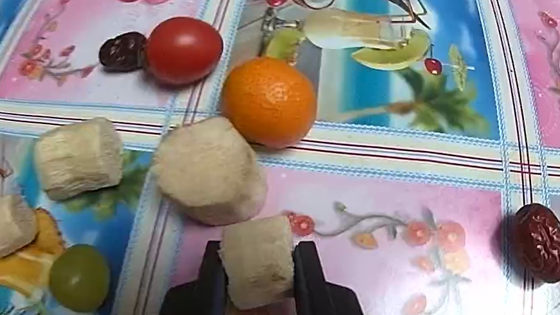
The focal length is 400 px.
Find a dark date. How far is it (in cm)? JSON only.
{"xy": [124, 51], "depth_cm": 17.6}
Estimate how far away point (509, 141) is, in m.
0.142
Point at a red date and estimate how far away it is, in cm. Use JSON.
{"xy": [543, 251], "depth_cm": 10.6}
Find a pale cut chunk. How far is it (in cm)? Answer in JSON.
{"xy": [258, 256], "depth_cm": 10.7}
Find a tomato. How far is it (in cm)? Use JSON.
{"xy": [184, 49], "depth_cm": 15.5}
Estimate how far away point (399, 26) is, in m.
0.174
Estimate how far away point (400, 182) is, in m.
0.143
